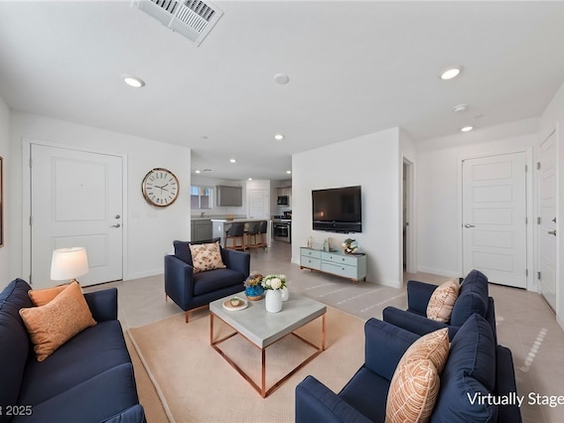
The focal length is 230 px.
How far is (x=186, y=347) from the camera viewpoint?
2092 mm

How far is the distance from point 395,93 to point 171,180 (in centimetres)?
398

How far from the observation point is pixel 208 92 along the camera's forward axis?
2517 mm

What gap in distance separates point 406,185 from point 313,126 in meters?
2.26

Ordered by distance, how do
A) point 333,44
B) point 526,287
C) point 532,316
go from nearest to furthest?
1. point 333,44
2. point 532,316
3. point 526,287

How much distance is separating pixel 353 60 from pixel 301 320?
2.19 metres

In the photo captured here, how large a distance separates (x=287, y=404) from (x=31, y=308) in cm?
166

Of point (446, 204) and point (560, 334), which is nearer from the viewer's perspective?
point (560, 334)

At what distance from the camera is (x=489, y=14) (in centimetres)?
141

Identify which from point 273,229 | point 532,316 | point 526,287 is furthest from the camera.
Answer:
point 273,229

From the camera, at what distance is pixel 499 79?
2.11 meters

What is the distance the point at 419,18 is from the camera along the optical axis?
1457 mm

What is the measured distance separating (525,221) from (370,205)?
226 centimetres

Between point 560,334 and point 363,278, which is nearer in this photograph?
point 560,334

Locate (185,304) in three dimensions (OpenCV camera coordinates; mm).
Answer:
(-1022, 991, 2493)

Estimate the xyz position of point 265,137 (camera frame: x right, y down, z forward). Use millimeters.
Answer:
(-269, -1288, 3986)

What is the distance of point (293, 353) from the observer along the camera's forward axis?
1.95m

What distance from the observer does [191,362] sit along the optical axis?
188 cm

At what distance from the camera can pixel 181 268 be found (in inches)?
100

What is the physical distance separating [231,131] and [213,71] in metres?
1.58

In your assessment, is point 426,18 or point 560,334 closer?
point 426,18

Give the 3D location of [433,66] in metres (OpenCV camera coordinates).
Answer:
(1.34, -1.28, 1.94)

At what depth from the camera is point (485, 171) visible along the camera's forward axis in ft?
11.8
